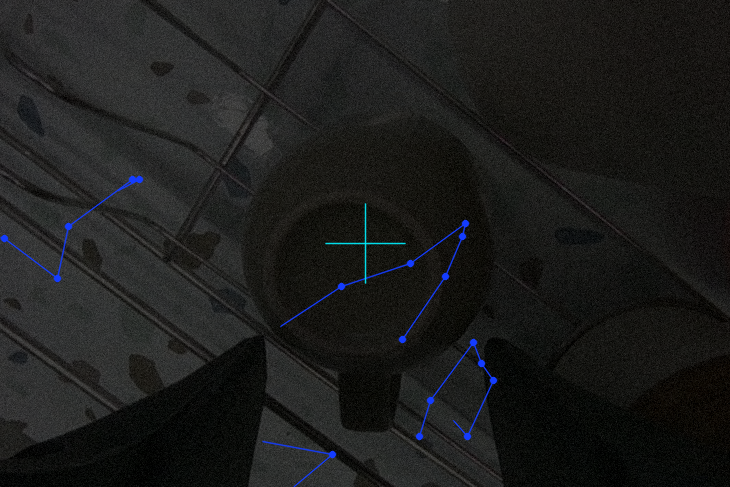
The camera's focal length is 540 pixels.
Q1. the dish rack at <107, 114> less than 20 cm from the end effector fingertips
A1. Yes.

